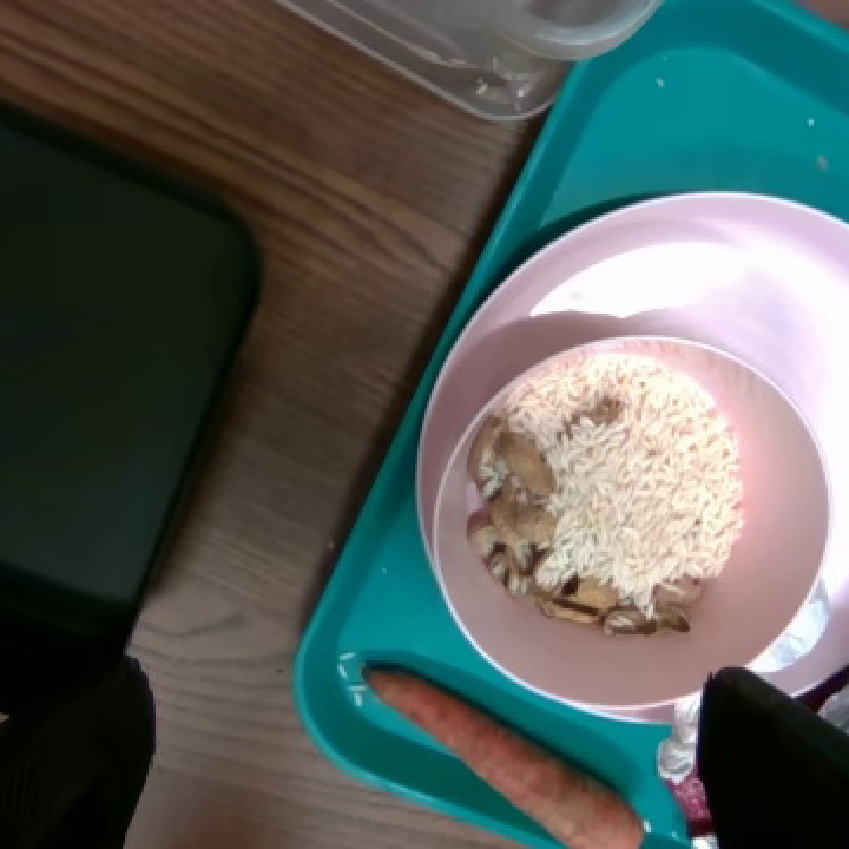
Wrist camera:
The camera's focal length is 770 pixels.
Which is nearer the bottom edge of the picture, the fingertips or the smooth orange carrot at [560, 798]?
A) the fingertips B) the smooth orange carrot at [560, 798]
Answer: B)
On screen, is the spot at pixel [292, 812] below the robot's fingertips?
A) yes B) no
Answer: A)
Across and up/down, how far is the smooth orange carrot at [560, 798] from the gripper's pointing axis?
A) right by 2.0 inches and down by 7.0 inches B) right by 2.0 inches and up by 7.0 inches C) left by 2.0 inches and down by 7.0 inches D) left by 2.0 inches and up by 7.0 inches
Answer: A)
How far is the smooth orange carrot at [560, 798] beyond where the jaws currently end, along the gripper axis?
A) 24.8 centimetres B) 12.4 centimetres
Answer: B)
